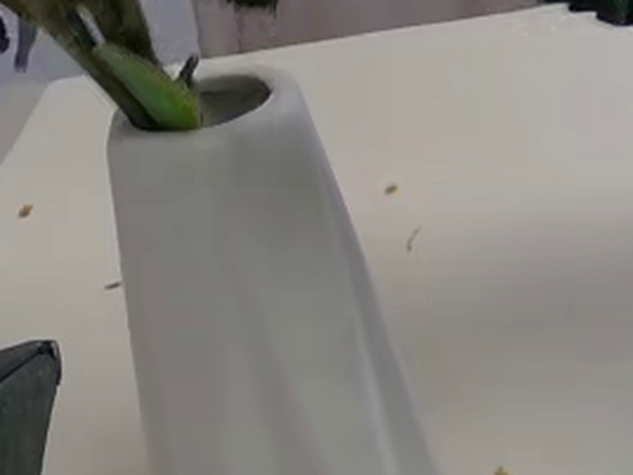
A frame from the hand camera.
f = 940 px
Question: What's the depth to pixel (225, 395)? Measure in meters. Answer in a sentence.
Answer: Looking through the camera, pixel (225, 395) is about 0.198 m away.

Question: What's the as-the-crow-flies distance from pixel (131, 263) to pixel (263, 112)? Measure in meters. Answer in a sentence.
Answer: The distance separating pixel (131, 263) and pixel (263, 112) is roughly 0.043 m.

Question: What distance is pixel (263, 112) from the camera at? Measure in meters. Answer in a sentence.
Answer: The camera sees pixel (263, 112) at a depth of 0.182 m.

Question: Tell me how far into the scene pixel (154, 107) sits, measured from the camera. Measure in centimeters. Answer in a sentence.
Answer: Along the camera's viewing axis, pixel (154, 107) is 18.2 cm out.

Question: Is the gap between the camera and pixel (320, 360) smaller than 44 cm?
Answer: Yes

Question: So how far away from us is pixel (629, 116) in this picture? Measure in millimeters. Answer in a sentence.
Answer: From the lens, pixel (629, 116) is about 493 mm away.

